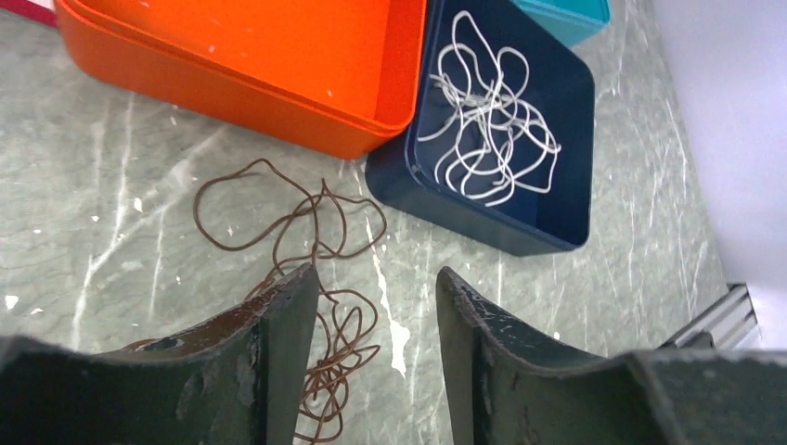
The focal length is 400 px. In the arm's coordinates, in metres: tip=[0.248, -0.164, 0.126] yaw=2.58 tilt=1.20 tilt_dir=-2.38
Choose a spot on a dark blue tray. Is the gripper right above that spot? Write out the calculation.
Dark blue tray: pixel (400, 166)
Going straight down, the gripper lands at: (279, 290)
Gap right in the image: about 0.056 m
Gap up in the image: about 0.076 m
Image right, in the arm's axes = (cos(yaw), sin(yaw)) = (cos(2.58), sin(2.58)) = (-0.846, 0.533)
Image up, in the arm's axes = (-sin(yaw), cos(yaw)) = (-0.533, -0.846)
Move = gap right * image right + gap up * image up = 0.056 * (-0.846, 0.533) + 0.076 * (-0.533, -0.846) = (-0.088, -0.034) m
New position = tip + move = (0.248, -0.164) + (-0.088, -0.034) = (0.160, -0.198) m
Distance to move = sqrt((-0.088)^2 + (-0.034)^2) = 0.094 m
Lined up (within 0.02 m)? 0.094 >= 0.02, so no
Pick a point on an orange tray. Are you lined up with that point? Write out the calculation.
Orange tray: pixel (299, 69)
Going straight down, the gripper lands at: (279, 290)
Gap right in the image: about -0.001 m
Gap up in the image: about 0.150 m
Image right, in the arm's axes = (cos(yaw), sin(yaw)) = (cos(2.58), sin(2.58)) = (-0.846, 0.533)
Image up, in the arm's axes = (-sin(yaw), cos(yaw)) = (-0.533, -0.846)
Move = gap right * image right + gap up * image up = -0.001 * (-0.846, 0.533) + 0.150 * (-0.533, -0.846) = (-0.079, -0.127) m
New position = tip + move = (0.248, -0.164) + (-0.079, -0.127) = (0.169, -0.291) m
Distance to move = sqrt((-0.079)^2 + (-0.127)^2) = 0.150 m
Lined up (within 0.02 m)? 0.150 >= 0.02, so no
